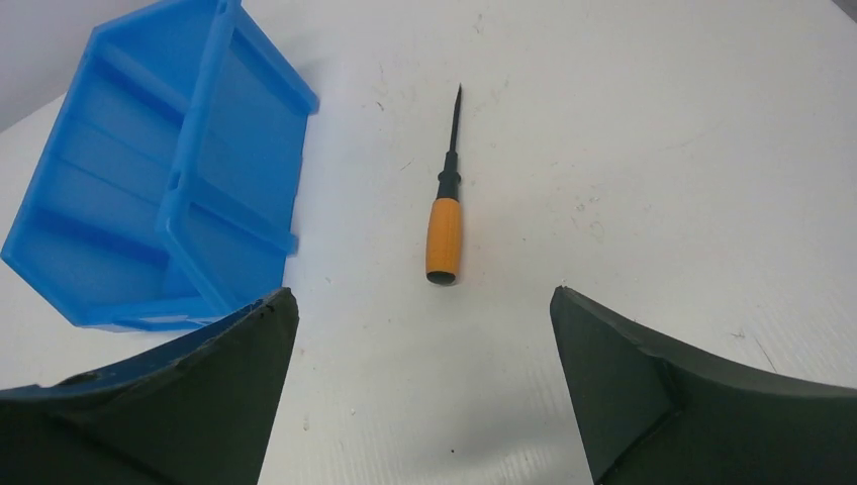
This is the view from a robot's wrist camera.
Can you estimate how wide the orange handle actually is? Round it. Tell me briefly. Looks like 2cm.
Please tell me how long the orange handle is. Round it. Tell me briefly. Estimated 6cm.
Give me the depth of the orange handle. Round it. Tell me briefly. The orange handle sits about 28cm away.
